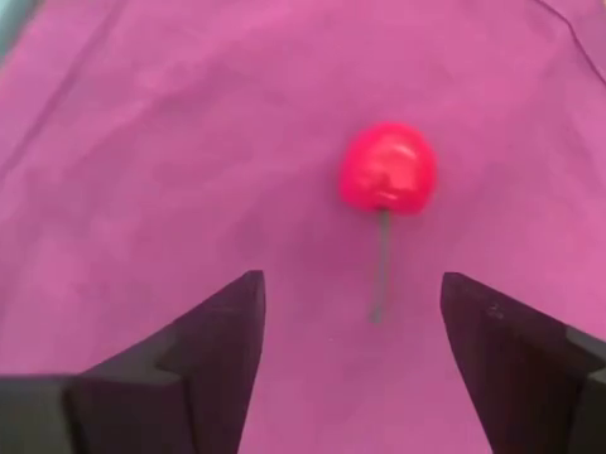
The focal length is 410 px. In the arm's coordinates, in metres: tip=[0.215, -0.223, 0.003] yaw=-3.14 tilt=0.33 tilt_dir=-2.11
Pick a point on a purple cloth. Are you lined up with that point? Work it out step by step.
Purple cloth: at (110, 189)
Going straight down, the gripper lands at: (352, 283)
Gap right in the image ≈ -0.065 m
Gap up in the image ≈ 0.027 m
Image right, in the arm's axes = (cos(yaw), sin(yaw)) = (cos(-3.14), sin(-3.14)) = (-1.000, -0.002)
Image up, in the arm's axes = (-sin(yaw), cos(yaw)) = (0.002, -1.000)
Move = gap right * image right + gap up * image up = -0.065 * (-1.000, -0.002) + 0.027 * (0.002, -1.000) = (0.065, -0.027) m
New position = tip + move = (0.215, -0.223) + (0.065, -0.027) = (0.280, -0.250) m
Length of the move = sqrt(0.065^2 + (-0.027)^2) = 0.070 m
Lined up (within 0.02 m)? 0.070 >= 0.02, so no
